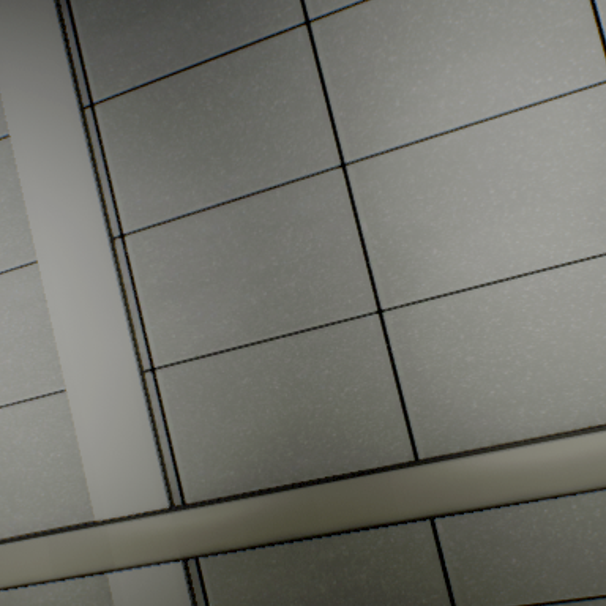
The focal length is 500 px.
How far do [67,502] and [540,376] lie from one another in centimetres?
169

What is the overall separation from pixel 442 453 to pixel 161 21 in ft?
5.72

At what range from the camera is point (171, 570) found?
167 centimetres

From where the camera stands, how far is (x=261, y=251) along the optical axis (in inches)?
67.3

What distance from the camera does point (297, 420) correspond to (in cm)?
164

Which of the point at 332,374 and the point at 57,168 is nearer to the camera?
the point at 332,374

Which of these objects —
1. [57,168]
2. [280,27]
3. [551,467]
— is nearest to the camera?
[551,467]

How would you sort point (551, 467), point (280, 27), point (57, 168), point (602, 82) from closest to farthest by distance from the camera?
point (551, 467)
point (602, 82)
point (280, 27)
point (57, 168)

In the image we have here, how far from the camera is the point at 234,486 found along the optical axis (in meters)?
1.68

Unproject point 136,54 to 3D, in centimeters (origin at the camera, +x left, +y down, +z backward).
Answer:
(58, -86, -186)

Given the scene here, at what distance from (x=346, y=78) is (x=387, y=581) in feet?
5.32

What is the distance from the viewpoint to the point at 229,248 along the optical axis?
1.74 meters

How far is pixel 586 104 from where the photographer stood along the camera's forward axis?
1526 millimetres

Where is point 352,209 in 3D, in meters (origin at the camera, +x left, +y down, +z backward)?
(-0.16, -0.29, -1.65)

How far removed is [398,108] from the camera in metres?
1.64

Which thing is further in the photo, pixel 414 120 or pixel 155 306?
pixel 155 306

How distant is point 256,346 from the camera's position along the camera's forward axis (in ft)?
5.55

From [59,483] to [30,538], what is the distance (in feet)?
0.69

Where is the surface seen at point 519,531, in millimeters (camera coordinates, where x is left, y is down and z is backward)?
(-659, 697, -1475)

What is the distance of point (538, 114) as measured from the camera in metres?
1.55

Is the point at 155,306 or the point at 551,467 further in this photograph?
the point at 155,306

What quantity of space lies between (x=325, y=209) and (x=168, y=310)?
2.12ft

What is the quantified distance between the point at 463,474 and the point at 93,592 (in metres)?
1.38
